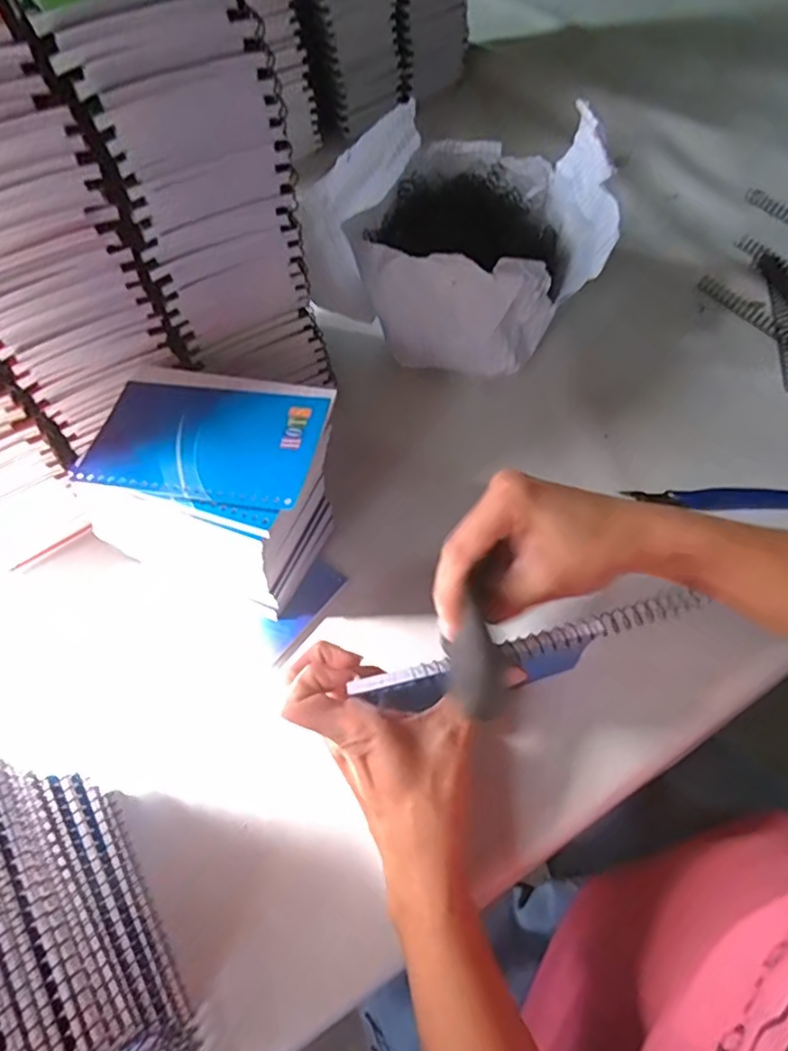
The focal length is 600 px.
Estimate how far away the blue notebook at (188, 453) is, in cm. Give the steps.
Endpoints: (112, 409), (310, 468)
True size ≈ 11.9 cm
Size in the image = √((310 − 112)² + (468 − 409)²) = 207 px
Distance from the camera = focal length × true size ÷ size in the image = 600 × 11.9 ÷ 207 = 34.5 cm
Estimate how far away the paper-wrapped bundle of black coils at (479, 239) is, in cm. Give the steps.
Endpoints: (302, 239), (618, 239)
True size ≈ 26.4 cm
Size in the image = 618 − 302 = 316 px
Distance from the camera = focal length × true size ÷ size in the image = 600 × 26.4 ÷ 316 = 50.1 cm
